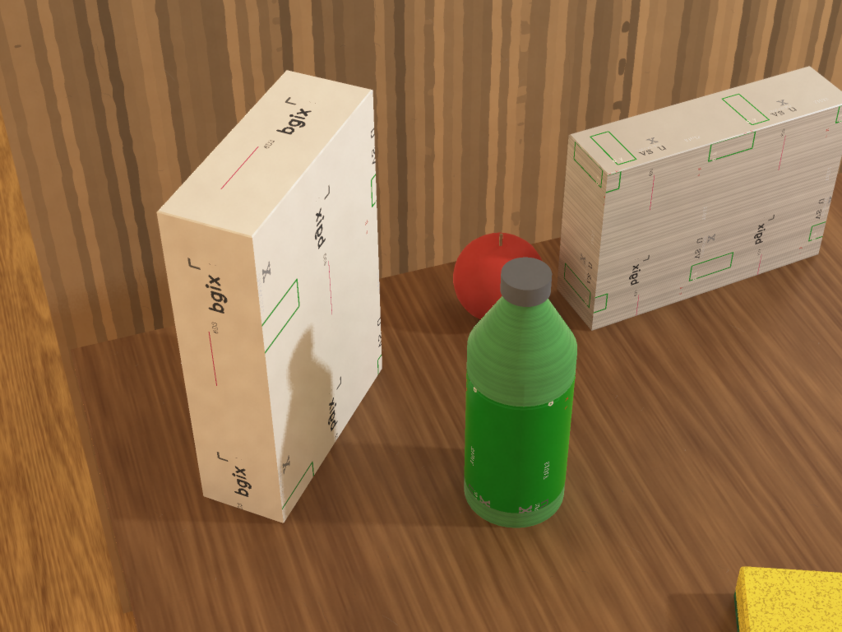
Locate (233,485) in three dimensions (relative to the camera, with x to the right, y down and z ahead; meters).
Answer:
(-0.123, 0.111, 0.929)

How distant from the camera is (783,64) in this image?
151.7cm

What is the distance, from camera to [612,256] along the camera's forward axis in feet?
3.378

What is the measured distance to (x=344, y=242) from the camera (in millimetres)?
905

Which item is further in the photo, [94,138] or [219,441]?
[94,138]

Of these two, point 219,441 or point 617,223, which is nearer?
point 219,441

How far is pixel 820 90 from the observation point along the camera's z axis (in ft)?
3.450

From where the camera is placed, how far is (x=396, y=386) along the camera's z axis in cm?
103.0

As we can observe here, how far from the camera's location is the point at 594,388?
3.369 ft

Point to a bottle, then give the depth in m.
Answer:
(519, 401), 0.852 m

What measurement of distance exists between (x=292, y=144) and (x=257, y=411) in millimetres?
165

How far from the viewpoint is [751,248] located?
1.096 metres

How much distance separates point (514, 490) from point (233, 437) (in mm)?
183

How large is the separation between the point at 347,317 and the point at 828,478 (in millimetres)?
346

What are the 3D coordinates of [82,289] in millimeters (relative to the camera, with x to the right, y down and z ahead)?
(-335, -26, 1396)

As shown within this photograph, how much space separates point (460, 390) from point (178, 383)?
8.17 inches

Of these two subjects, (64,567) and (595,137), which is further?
(64,567)

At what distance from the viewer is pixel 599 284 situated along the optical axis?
1042 millimetres
